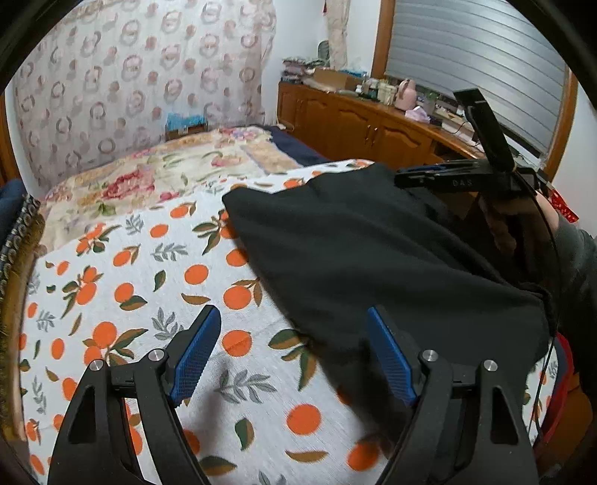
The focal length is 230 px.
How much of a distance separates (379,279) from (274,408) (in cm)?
11.0

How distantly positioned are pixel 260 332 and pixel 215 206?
14.9cm

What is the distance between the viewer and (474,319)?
0.446ft

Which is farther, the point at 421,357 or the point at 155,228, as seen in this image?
the point at 155,228

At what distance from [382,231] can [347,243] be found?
3.2 centimetres

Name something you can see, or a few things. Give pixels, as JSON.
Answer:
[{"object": "black garment", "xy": [373, 254]}]

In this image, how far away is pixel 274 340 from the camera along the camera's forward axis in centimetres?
14.9

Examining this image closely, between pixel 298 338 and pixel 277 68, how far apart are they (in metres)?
2.165

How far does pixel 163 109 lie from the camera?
130.3cm

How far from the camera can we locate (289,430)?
0.109 meters

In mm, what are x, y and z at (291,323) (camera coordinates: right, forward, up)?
(-2, 159, -50)

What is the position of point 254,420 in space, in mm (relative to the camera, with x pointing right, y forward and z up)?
(-23, 111, -100)

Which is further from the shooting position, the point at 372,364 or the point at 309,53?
the point at 309,53

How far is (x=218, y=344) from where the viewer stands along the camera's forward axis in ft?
0.467

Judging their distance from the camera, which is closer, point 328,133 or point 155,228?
point 155,228

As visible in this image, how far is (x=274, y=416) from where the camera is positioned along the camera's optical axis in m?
0.114

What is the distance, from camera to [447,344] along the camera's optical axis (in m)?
0.128

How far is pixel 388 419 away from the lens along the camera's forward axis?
0.107m
